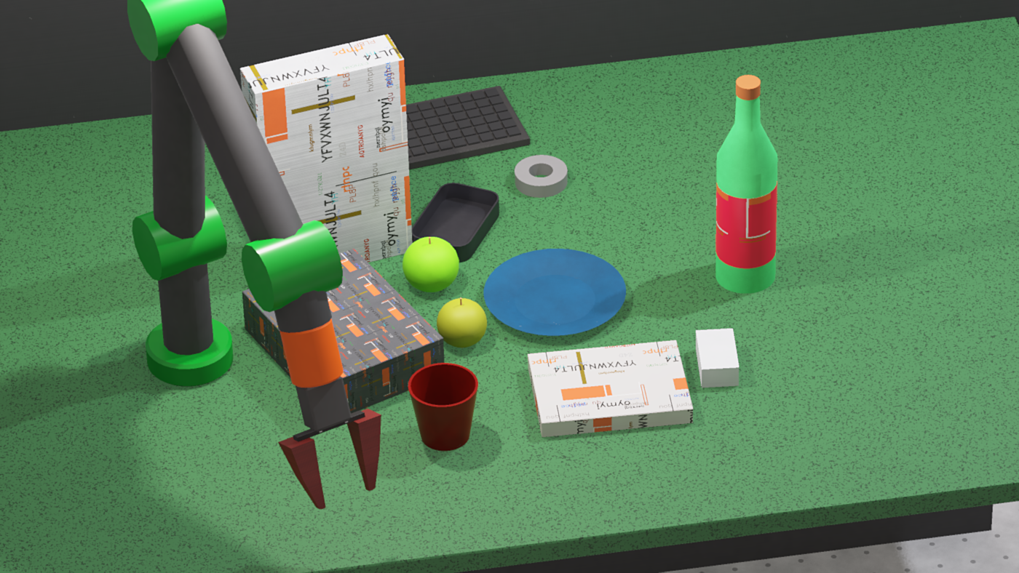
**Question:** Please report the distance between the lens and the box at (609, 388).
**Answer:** 5.21 m

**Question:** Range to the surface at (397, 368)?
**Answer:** 5.22 m

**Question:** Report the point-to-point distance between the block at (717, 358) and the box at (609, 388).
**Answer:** 0.14 m

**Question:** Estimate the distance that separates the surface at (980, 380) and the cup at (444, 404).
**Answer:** 0.66 m

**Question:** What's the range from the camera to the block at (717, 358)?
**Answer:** 5.24 m

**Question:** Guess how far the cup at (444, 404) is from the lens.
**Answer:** 5.19 m

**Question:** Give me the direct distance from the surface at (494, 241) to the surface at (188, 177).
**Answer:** 0.55 m

